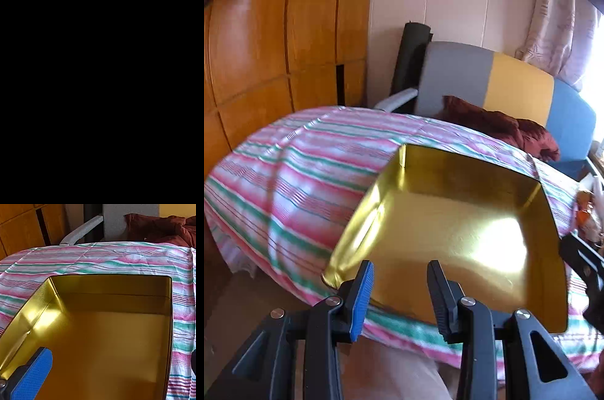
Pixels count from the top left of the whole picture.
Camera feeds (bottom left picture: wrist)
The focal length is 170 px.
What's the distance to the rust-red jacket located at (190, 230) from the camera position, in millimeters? 554mm
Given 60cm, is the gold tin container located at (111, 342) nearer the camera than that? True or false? true
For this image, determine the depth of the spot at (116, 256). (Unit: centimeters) 47.6cm
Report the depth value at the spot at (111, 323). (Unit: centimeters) 29.6cm
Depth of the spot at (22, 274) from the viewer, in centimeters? 54.4cm
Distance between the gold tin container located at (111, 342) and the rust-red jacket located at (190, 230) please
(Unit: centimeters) 57.0cm
